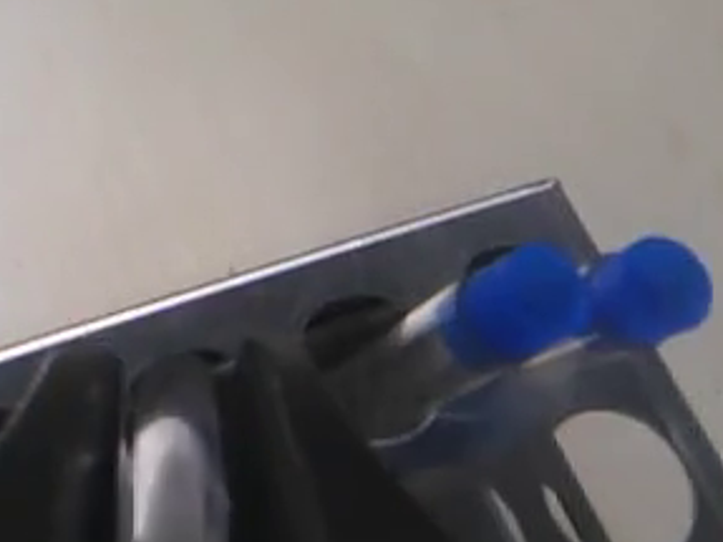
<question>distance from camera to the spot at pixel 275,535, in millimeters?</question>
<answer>Approximately 92 mm.</answer>
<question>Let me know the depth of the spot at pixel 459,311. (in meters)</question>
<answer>Approximately 0.167 m.</answer>
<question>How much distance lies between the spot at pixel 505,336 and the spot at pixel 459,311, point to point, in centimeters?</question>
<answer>Approximately 0.7 cm.</answer>
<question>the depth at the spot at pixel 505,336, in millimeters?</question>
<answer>Approximately 162 mm.</answer>
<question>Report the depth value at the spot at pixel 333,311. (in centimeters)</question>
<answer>Approximately 18.5 cm.</answer>
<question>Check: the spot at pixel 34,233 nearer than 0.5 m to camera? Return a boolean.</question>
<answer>True</answer>
